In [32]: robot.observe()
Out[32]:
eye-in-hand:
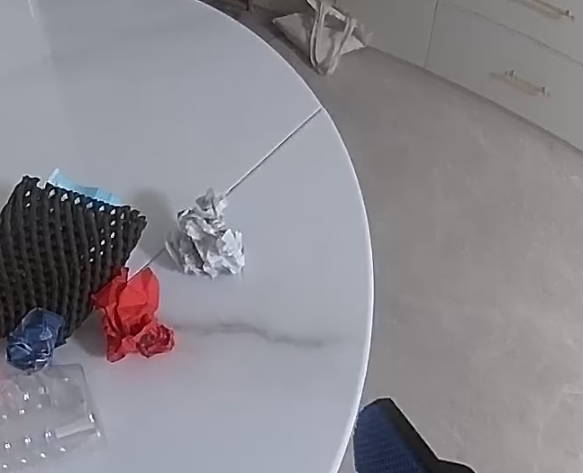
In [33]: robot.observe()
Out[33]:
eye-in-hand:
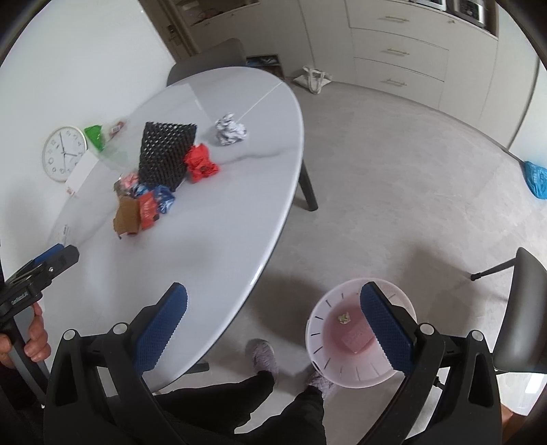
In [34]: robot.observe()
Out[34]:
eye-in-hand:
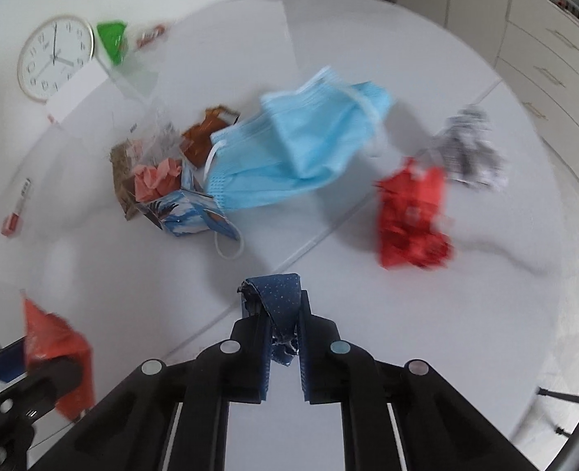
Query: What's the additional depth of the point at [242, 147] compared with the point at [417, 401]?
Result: Around 0.12 meters, I think.
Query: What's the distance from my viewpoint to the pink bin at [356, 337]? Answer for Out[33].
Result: Depth: 0.54 meters.
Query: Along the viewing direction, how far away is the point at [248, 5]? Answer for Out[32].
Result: Close to 2.29 meters.
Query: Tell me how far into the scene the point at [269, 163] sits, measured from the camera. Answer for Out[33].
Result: Somewhere near 0.34 meters.
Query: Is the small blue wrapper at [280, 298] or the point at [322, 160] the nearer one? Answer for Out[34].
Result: The small blue wrapper at [280, 298] is in front.
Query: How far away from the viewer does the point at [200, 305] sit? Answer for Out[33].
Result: It's roughly 0.27 meters from the lens.
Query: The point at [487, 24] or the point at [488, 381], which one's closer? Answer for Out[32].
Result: Looks like the point at [488, 381].
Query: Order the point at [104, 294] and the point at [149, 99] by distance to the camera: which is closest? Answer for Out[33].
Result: I'd say the point at [104, 294].
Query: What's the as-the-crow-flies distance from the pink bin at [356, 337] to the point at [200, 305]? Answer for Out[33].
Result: My estimate is 0.50 meters.
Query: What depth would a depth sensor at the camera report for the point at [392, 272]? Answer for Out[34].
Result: 0.16 meters.
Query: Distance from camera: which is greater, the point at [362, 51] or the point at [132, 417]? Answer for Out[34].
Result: The point at [362, 51] is further away.
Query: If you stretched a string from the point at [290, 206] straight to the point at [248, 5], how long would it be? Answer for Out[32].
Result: Approximately 2.04 meters.
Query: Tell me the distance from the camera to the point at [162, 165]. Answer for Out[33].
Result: It's about 0.34 meters away.
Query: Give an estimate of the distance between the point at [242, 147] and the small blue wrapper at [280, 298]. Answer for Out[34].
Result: Straight line: 0.11 meters.
